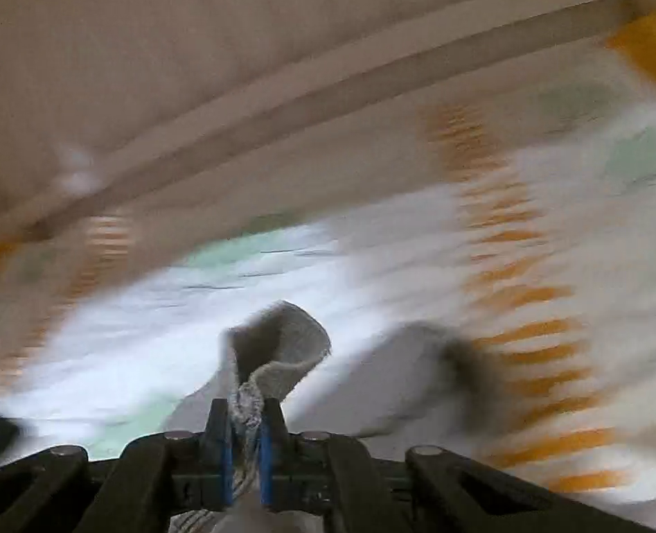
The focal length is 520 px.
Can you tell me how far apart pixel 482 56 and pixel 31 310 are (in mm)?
1103

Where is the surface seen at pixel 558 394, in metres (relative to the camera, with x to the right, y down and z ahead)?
(0.181, 0.094, 0.362)

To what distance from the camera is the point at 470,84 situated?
0.97 metres

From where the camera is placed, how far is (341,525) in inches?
2.61

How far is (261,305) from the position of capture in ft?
2.17

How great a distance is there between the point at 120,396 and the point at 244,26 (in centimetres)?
81.0

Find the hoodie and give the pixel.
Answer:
(279, 345)

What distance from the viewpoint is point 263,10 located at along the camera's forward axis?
1.00 m

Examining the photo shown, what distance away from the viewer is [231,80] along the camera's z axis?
109.3 centimetres

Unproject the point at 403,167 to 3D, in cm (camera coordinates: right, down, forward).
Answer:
(13.0, -16.7, 86.0)

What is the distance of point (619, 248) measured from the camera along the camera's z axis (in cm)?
45.8

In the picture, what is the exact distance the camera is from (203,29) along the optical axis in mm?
1040

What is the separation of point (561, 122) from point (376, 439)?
634 mm

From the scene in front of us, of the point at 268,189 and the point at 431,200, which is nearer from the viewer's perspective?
the point at 431,200

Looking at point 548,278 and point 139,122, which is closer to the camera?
point 548,278

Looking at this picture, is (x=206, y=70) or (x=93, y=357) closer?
(x=93, y=357)

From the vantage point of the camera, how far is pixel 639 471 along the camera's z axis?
0.890 ft

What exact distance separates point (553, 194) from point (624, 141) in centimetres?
16.2
